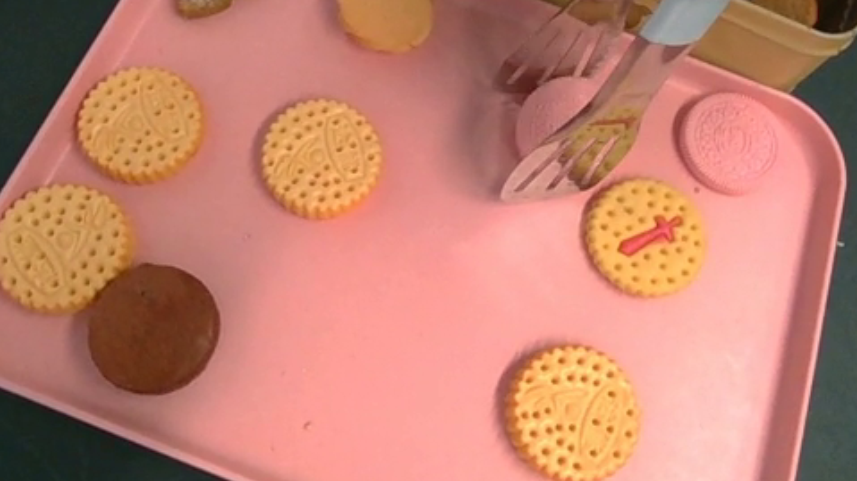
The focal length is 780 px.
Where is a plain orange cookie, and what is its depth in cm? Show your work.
Position in the image: (321, 147)
Opposite edges: (272, 194), (368, 122)
Size in the image = √((368 − 272)² + (194 − 122)²) = 120 px
True size ≈ 4.6 cm
Distance = focal length × true size / size in the image = 780 × 4.6 / 120 = 29.9 cm
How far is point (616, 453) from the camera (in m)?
0.274
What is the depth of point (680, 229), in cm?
30.8
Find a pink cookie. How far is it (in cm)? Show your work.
Position in the image: (727, 138)
Opposite edges: (693, 105), (763, 175)
Size in the image = √((763 − 693)² + (175 − 105)²) = 99 px
True size ≈ 4.0 cm
Distance = focal length × true size / size in the image = 780 × 4.0 / 99 = 31.5 cm
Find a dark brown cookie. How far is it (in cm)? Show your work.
Position in the image: (152, 313)
Opposite edges: (88, 329), (219, 329)
Size in the image = 219 − 88 = 131 px
True size ≈ 4.4 cm
Distance = focal length × true size / size in the image = 780 × 4.4 / 131 = 26.2 cm
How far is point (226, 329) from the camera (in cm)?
28.3
